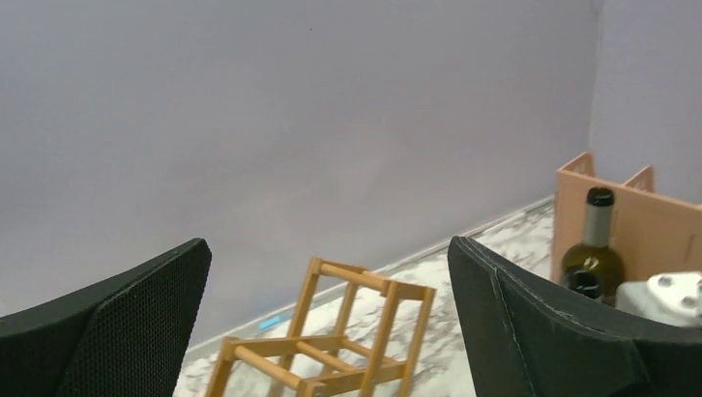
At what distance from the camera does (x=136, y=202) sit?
2.127ft

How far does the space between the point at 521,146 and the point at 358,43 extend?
461 mm

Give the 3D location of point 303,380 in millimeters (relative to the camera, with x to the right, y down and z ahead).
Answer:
(-45, 171, 395)

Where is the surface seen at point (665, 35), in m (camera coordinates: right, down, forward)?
(0.585, -0.304, 0.771)

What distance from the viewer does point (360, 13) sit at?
0.663m

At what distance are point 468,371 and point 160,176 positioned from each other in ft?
1.837

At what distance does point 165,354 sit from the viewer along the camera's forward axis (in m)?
0.112

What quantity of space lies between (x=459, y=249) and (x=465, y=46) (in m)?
0.716

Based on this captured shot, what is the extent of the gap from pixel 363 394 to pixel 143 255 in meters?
0.451

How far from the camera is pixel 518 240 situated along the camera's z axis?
889mm

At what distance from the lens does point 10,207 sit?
1.909 feet

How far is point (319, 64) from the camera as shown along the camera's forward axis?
673mm

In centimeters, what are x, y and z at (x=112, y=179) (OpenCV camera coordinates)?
(-35.7, -2.9, 62.1)

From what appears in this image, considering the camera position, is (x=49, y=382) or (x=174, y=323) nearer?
(x=49, y=382)

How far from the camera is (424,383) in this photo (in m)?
0.632

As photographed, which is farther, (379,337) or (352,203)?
(352,203)

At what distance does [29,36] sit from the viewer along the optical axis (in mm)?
513

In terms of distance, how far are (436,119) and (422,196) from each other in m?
0.163

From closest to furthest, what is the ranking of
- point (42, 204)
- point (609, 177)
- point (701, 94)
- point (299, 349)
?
point (299, 349) < point (42, 204) < point (701, 94) < point (609, 177)

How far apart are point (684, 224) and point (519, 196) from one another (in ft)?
1.745

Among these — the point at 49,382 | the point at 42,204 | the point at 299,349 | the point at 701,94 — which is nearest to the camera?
the point at 49,382

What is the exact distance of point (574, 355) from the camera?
7.2 centimetres
